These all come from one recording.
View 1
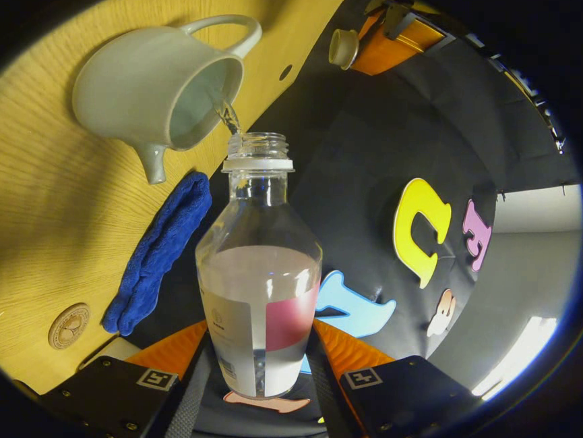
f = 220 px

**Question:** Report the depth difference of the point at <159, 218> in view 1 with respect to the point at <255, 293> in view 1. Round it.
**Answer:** ~20 cm

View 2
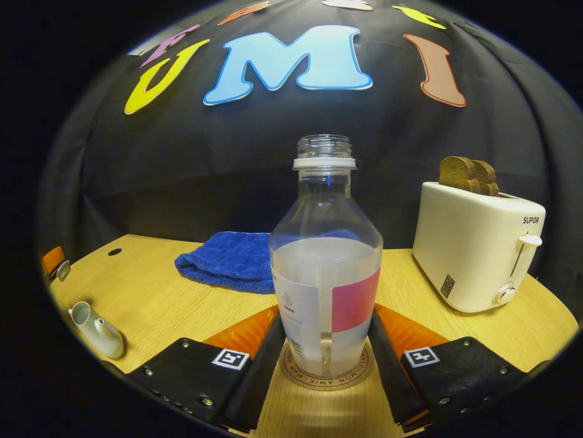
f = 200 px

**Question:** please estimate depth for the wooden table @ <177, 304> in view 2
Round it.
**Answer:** ~22 cm

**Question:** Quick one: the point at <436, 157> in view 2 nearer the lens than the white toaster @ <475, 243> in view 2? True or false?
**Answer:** false

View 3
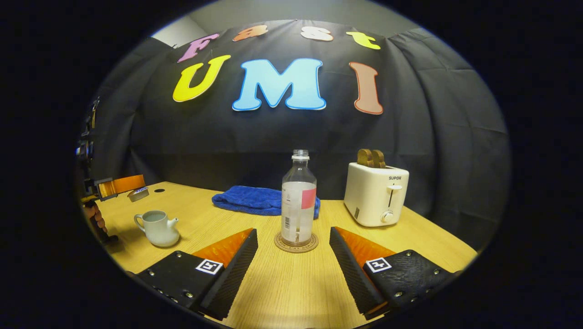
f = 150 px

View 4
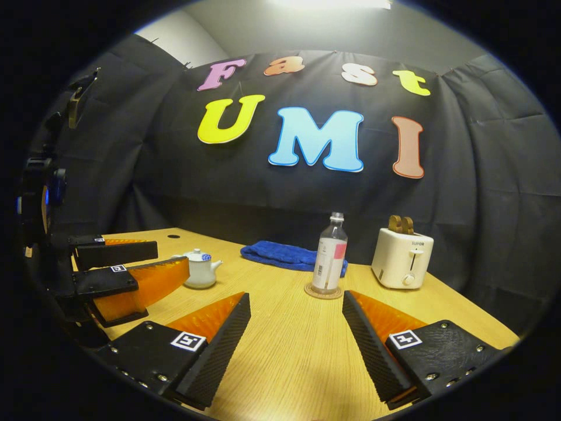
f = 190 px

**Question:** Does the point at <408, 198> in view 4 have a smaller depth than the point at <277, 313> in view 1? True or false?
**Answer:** false

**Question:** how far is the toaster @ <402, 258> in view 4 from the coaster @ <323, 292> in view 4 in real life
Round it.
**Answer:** ~22 cm

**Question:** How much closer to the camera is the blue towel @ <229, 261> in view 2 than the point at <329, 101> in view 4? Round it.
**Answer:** 38 cm

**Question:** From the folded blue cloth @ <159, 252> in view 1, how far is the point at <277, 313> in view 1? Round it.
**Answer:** ~30 cm

